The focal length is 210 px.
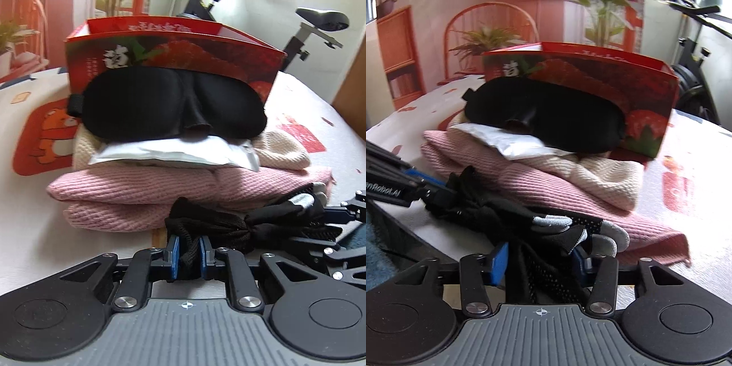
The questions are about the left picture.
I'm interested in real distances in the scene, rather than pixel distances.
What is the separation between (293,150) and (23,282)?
29.6cm

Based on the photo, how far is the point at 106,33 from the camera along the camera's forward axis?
0.536ft

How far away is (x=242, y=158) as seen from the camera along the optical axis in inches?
6.61

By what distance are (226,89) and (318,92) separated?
98.5 centimetres

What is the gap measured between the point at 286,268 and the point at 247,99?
199mm

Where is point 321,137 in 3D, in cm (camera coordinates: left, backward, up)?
(-25.9, -32.5, 8.8)

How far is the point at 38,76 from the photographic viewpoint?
0.358 m

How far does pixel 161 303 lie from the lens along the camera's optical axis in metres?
0.060

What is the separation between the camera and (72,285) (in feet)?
0.203

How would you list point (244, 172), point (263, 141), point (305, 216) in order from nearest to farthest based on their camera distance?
point (305, 216)
point (244, 172)
point (263, 141)

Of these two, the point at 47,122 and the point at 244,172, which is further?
the point at 47,122

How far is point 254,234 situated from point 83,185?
131 millimetres

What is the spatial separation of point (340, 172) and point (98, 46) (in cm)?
36.9

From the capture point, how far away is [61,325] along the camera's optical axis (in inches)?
1.70

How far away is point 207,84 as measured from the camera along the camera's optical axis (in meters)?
0.204

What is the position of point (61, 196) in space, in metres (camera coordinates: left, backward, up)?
(0.088, -0.136, -0.009)

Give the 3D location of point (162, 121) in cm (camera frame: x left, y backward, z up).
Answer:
(1.8, -17.7, 5.3)

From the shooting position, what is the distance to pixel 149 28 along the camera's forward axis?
323 millimetres

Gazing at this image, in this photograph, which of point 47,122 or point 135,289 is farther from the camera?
point 47,122

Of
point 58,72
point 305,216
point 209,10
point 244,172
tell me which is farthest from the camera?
point 209,10

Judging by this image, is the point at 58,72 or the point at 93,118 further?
the point at 58,72

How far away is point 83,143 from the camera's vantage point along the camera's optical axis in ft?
0.537

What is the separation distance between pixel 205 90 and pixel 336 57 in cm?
100.6
